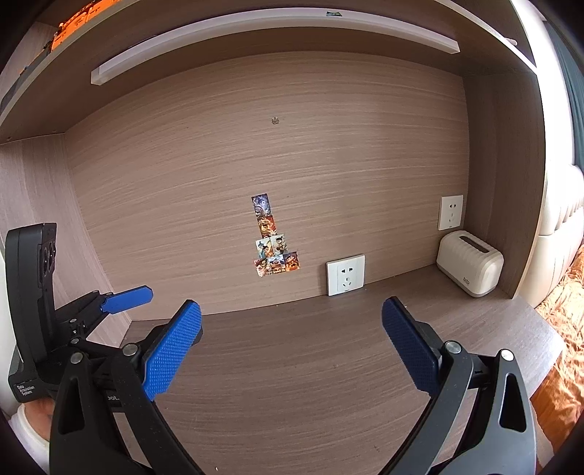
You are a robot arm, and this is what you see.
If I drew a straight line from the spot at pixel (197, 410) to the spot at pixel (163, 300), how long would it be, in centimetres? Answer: 26.8
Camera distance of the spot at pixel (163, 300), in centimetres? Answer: 43.9
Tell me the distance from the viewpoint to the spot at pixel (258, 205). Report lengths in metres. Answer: 0.388
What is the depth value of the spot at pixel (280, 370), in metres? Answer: 0.325
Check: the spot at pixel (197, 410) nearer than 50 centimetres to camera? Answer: Yes.
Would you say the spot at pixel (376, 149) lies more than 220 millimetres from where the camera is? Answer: Yes.
